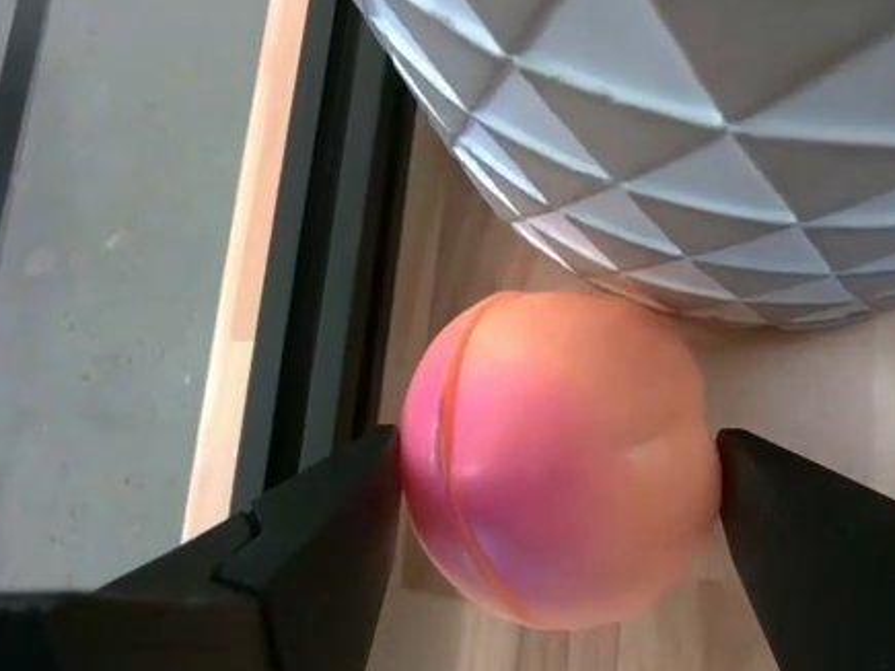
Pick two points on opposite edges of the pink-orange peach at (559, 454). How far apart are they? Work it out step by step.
True size ≈ 5.1 cm
Endpoints: (559, 293), (559, 628)
Size in pixels = 628 - 293 = 335 px
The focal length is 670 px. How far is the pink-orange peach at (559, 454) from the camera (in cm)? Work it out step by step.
Depth = focal length · true size / size in pixels = 670 · 5.1 / 335 = 10.2 cm
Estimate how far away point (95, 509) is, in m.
1.086
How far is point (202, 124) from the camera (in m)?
1.173
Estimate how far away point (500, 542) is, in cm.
9.3
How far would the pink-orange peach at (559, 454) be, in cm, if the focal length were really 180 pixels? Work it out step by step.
Depth = focal length · true size / size in pixels = 180 · 5.1 / 335 = 2.7 cm
